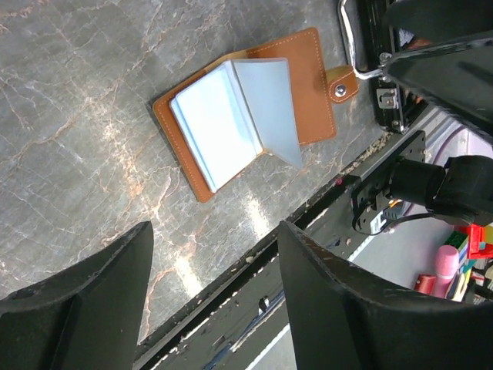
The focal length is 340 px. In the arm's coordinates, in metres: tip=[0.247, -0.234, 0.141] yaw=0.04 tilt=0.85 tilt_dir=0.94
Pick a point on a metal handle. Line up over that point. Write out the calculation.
Metal handle: at (371, 75)
Spot straight below the gripper: (115, 175)
Offset right in the picture ≈ 0.304 m
Offset up in the picture ≈ 0.084 m
Picture right, in the arm's axes = (cos(yaw), sin(yaw)) = (cos(0.04), sin(0.04)) = (0.999, 0.040)
Picture up, in the arm's axes = (-sin(yaw), cos(yaw)) = (-0.040, 0.999)
Move = offset right × picture right + offset up × picture up = 0.304 × (0.999, 0.040) + 0.084 × (-0.040, 0.999) = (0.300, 0.096) m
Target = tip + move = (0.247, -0.234) + (0.300, 0.096) = (0.547, -0.138) m
Length of the move = √(0.300² + 0.096²) = 0.315 m
Lined up already (within 0.02 m)? 0.315 ≥ 0.02, so no
